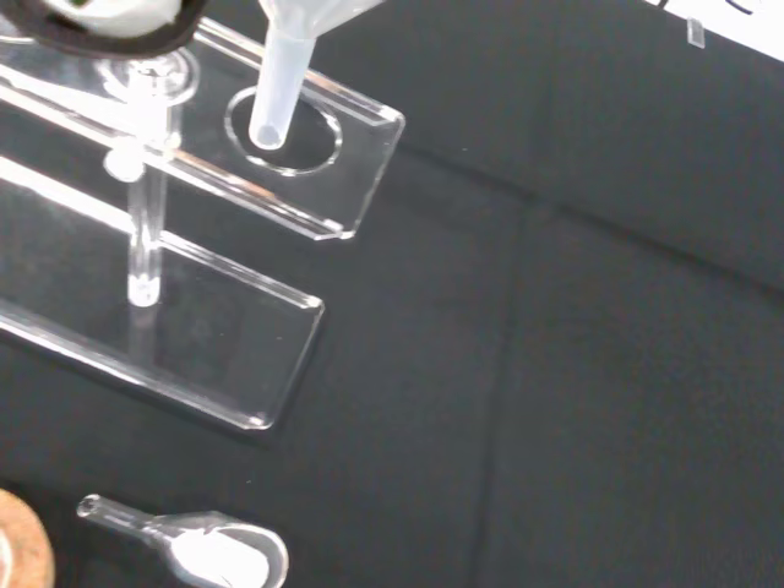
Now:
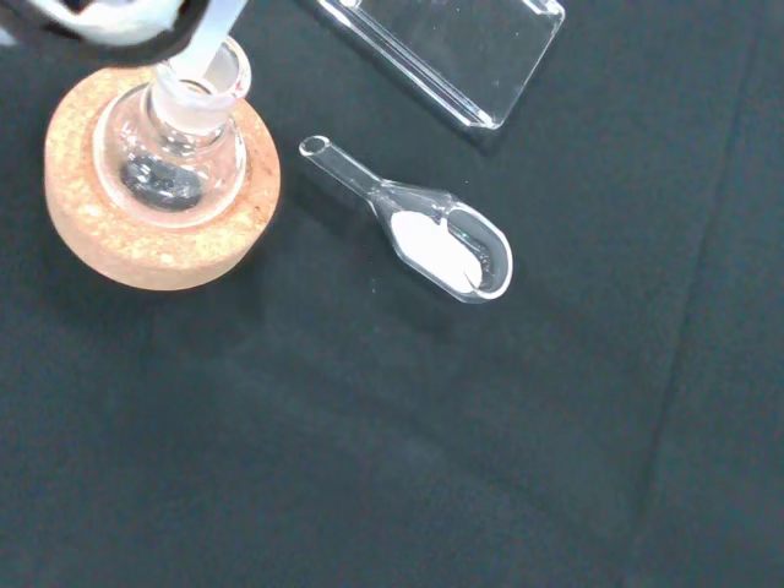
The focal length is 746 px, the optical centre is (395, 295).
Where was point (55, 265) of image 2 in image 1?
out of view
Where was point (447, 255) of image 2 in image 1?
[225, 564]
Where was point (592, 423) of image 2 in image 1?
out of view
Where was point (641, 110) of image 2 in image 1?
[410, 362]
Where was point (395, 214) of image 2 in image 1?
[173, 541]
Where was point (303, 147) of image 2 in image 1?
[79, 509]
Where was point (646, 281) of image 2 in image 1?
[433, 520]
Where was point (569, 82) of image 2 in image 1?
[338, 359]
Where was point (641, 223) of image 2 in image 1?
[422, 466]
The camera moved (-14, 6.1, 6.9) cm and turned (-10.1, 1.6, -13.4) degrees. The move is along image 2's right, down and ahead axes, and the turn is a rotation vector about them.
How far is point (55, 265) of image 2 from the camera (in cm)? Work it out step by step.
In image 1: out of view, so can't triangulate
Depth ≈ 26.4 cm
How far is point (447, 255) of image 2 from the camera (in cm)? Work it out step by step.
In image 1: (225, 564)
Lens distortion: small
Without the rotation = (225, 564) rotated by (10.1, -1.6, 13.4) degrees = (170, 379)
Parallax in x = 170 − 447 = -277 px
Pixels from centre = 170 − 395 = -225 px
Depth = (focal length × move right − pixels from centre × move ahead) / parallax = (746 × (-14) − (-225) × 6.9) / (-277) = (-10444 − (-1552.5)) / (-277) = -8891.5 / (-277) = 32.1 cm
